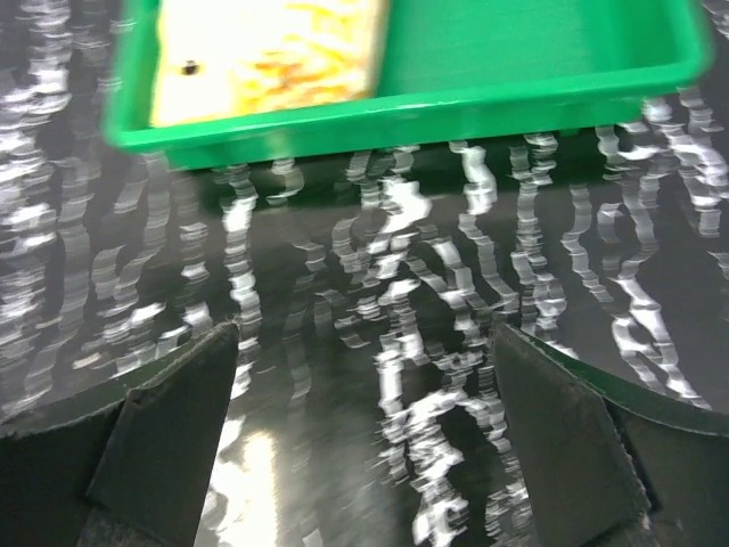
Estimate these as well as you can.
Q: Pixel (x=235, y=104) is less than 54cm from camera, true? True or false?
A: true
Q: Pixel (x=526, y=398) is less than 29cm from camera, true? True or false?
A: true
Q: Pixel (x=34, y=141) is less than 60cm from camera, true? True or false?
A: true
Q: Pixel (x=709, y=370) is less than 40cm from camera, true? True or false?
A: true
